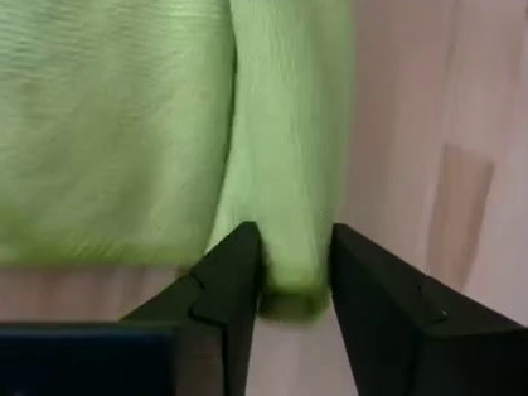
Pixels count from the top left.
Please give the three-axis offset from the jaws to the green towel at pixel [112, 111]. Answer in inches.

left 2; up 1; forward 0

